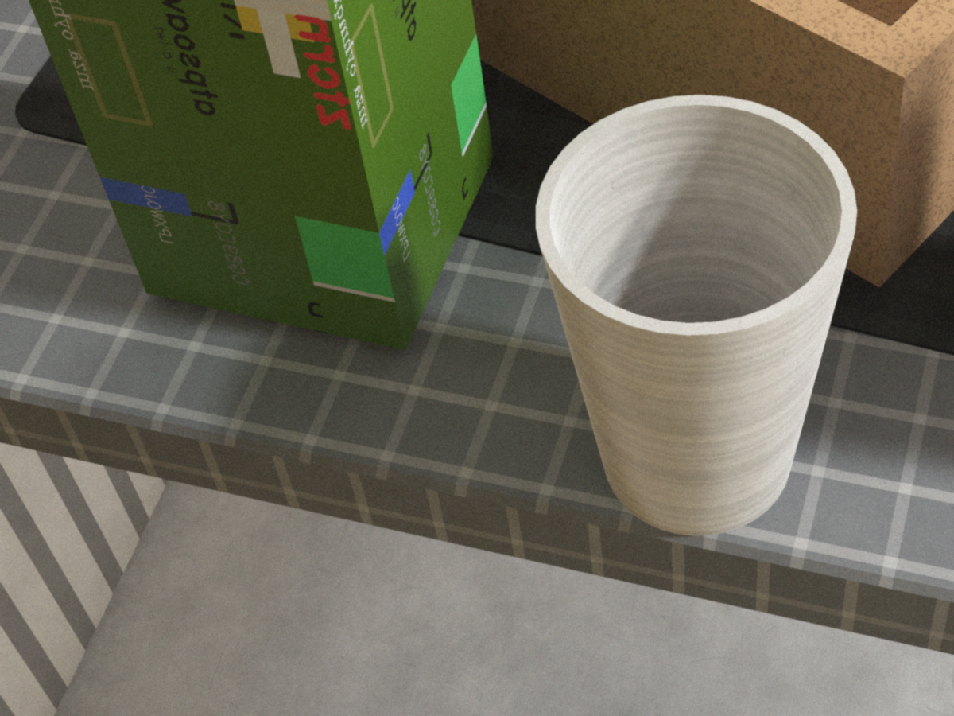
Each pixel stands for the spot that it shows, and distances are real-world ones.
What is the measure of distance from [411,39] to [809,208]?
0.10 metres

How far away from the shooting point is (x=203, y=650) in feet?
4.38

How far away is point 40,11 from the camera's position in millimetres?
401

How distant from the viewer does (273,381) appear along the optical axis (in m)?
0.46

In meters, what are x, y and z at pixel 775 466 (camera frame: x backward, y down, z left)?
(-0.405, 0.025, -0.068)

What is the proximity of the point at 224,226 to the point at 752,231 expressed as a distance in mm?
133

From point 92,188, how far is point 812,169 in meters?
0.23

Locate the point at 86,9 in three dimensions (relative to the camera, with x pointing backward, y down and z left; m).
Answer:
(-0.395, -0.078, 0.087)

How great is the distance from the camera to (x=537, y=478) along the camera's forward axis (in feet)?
1.43

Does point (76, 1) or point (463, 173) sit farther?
point (463, 173)

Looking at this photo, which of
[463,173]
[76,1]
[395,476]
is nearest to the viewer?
[76,1]

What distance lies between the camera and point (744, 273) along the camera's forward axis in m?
0.41

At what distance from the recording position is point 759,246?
403 millimetres

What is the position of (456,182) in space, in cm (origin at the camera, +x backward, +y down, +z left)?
(-47.3, -4.7, 0.5)

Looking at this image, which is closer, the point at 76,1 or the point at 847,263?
the point at 76,1

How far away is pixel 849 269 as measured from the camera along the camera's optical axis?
1.520 ft

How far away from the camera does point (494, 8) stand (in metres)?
0.50

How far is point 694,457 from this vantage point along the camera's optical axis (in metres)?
0.39

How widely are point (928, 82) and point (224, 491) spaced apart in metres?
0.21

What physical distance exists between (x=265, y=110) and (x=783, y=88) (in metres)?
0.13

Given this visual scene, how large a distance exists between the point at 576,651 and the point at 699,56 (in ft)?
2.96

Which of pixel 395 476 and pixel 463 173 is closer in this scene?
pixel 395 476

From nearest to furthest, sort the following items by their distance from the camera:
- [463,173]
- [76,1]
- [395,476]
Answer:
[76,1]
[395,476]
[463,173]
